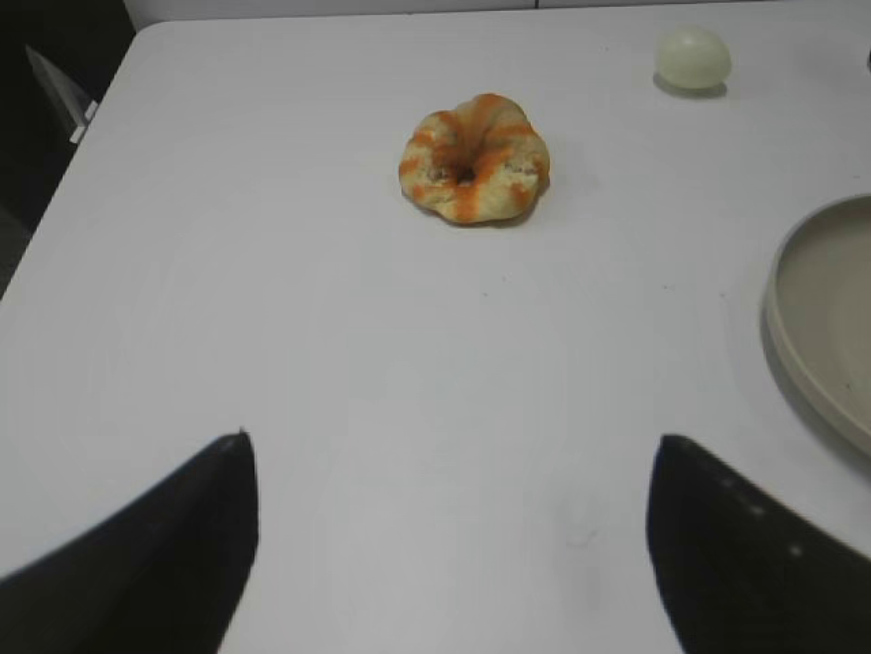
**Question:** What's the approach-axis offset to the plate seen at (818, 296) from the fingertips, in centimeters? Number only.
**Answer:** 29.9

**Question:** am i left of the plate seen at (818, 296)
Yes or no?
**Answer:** yes

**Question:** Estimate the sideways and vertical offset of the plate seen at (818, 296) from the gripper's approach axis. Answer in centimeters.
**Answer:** 23.3 to the right; 6.8 down

